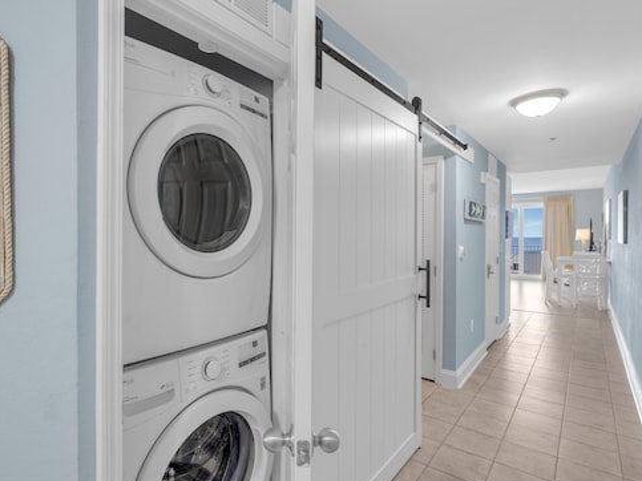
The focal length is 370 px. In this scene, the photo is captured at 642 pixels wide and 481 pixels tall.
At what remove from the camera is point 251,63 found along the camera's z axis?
4.13 feet

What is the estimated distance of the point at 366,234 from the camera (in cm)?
179

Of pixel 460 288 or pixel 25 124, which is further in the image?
pixel 460 288

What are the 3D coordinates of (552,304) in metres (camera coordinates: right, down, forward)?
(4.25, 1.20, 7.40)

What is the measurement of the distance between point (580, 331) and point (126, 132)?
6.27 m

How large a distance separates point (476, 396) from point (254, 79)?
3023 millimetres

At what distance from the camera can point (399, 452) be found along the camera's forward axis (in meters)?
2.12

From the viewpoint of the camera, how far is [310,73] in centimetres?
75

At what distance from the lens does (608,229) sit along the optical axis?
7.04m

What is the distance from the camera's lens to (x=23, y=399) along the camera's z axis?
0.73 meters

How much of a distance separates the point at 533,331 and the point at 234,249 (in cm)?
542

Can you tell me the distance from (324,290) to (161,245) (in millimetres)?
736

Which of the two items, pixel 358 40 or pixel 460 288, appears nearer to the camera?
pixel 358 40

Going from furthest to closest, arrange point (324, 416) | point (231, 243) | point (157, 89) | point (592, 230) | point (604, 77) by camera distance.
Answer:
1. point (592, 230)
2. point (604, 77)
3. point (324, 416)
4. point (231, 243)
5. point (157, 89)

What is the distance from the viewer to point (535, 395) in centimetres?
328

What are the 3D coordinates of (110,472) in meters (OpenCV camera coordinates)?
(-0.48, 0.53, 0.79)

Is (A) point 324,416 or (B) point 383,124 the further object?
(B) point 383,124

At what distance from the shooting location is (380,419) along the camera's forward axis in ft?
6.36

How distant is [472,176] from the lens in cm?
389

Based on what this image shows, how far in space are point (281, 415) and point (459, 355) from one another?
2650mm

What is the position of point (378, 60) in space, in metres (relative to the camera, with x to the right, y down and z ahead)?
(0.31, -1.01, 2.13)

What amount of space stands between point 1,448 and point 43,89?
78 centimetres

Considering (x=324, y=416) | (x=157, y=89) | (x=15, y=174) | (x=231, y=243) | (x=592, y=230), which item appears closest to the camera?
(x=15, y=174)
